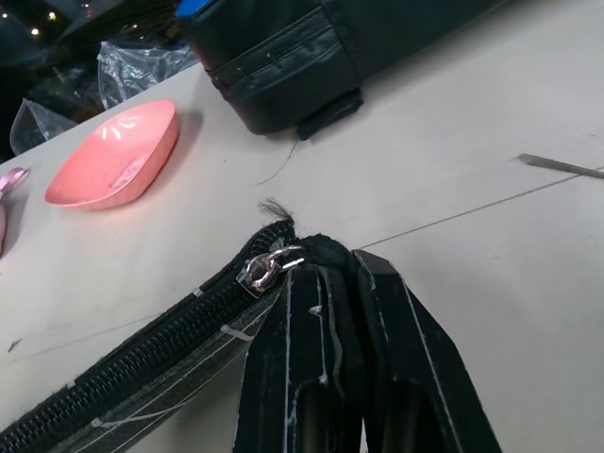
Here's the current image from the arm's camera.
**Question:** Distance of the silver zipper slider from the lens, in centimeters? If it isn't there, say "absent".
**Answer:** About 9.9 centimetres.

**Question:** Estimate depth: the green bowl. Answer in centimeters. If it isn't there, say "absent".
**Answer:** absent

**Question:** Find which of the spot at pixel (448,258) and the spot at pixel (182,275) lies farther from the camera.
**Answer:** The spot at pixel (182,275) is farther.

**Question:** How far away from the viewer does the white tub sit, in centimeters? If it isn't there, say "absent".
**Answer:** absent

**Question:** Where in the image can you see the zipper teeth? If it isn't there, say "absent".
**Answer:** (142,372)

